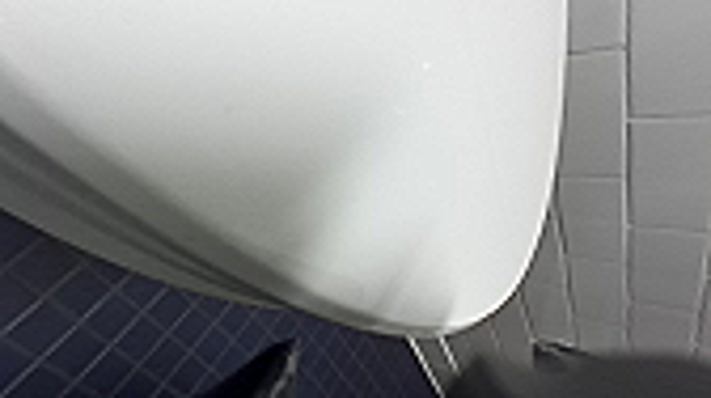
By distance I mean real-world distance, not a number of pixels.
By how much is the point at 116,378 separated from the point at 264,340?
0.24m

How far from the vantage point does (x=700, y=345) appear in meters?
0.57

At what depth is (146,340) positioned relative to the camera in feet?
1.74

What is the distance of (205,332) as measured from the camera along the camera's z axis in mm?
602

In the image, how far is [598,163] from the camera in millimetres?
476

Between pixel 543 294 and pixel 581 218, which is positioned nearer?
pixel 581 218

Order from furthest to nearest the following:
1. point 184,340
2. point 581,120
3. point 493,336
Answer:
point 493,336
point 184,340
point 581,120

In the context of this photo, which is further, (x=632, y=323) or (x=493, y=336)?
(x=493, y=336)

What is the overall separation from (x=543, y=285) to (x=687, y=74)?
40.6 cm

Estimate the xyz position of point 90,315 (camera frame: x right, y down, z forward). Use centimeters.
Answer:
(-32.9, 13.4, 47.7)

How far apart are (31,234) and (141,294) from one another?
5.88 inches

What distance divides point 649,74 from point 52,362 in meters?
0.74

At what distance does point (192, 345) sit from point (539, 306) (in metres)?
0.62

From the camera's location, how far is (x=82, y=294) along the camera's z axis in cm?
46.9

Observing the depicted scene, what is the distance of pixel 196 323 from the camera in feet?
1.93

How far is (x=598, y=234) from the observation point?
0.54m

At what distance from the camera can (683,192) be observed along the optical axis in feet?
1.47

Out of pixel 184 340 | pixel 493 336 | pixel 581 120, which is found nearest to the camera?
pixel 581 120

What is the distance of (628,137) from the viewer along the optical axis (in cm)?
43.5

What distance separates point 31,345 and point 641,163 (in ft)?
2.44

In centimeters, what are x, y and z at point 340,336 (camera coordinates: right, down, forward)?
(-2.2, 28.8, 86.1)

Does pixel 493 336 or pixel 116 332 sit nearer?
pixel 116 332

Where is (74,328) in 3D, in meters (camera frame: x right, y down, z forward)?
(-0.340, 0.146, 0.463)
